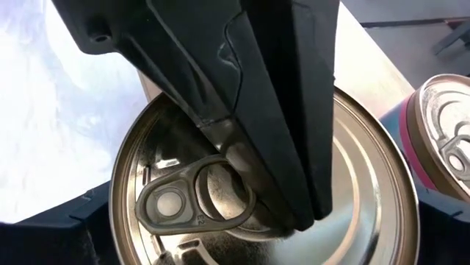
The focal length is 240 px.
Operator: Distance of the can near <366, 234> from the lens? I need it in inches. Roughly is fine. Digits only.
Robot: 3
